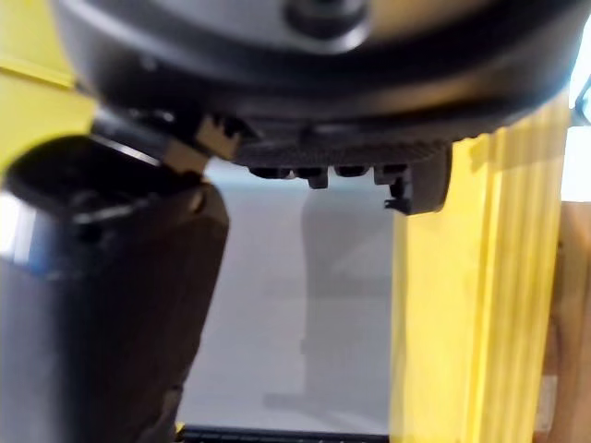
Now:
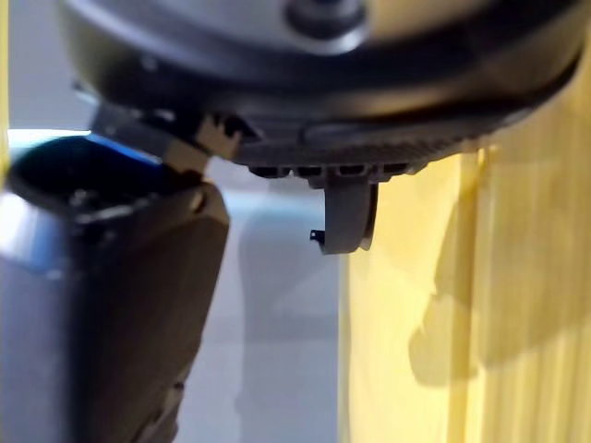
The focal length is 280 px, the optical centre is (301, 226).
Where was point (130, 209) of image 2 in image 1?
on the gripper
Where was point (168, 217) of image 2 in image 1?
on the gripper
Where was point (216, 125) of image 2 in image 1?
on the gripper
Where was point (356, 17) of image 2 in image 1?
on the gripper
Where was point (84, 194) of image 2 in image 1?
on the gripper
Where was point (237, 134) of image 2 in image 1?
on the gripper
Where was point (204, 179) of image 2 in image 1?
on the gripper
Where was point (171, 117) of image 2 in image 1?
on the gripper
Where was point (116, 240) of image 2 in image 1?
on the gripper
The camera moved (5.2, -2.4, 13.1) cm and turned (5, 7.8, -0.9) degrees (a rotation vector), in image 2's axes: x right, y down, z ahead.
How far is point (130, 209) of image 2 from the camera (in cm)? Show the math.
Same point in image 1: it moves with the camera, so can't triangulate
Depth ≈ 4.2 cm
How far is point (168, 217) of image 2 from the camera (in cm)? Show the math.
Same point in image 1: it moves with the camera, so can't triangulate
Depth ≈ 4.9 cm
